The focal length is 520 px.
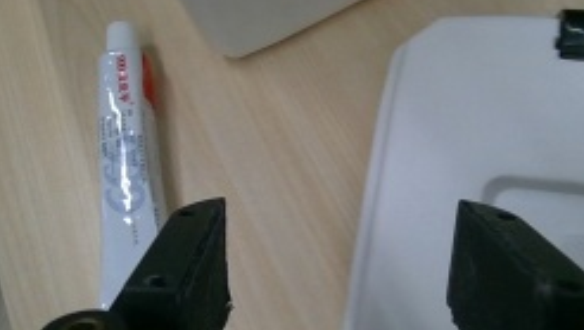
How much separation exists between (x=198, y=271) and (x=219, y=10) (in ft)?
0.449

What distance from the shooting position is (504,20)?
0.600ft

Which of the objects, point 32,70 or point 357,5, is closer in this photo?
point 357,5

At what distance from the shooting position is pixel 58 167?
22.9 centimetres

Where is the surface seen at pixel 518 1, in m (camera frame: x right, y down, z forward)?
(0.093, -0.067, 0.217)

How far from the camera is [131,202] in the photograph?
0.197 meters

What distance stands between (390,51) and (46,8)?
177 mm

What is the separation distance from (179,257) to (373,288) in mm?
91

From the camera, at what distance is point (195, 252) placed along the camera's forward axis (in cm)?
8.3

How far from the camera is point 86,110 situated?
9.39 inches

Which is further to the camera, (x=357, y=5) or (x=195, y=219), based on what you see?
(x=357, y=5)

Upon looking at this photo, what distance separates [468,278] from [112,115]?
0.163 meters

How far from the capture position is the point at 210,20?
0.198 m

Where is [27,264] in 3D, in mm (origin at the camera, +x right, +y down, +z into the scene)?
(-112, 42, 214)

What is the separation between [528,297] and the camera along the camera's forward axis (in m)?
0.073

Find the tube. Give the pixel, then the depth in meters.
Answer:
(124, 138), 0.206 meters

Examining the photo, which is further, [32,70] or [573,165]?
[32,70]

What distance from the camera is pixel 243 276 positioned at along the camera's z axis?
0.639 feet

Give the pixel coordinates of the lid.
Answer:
[521, 117]
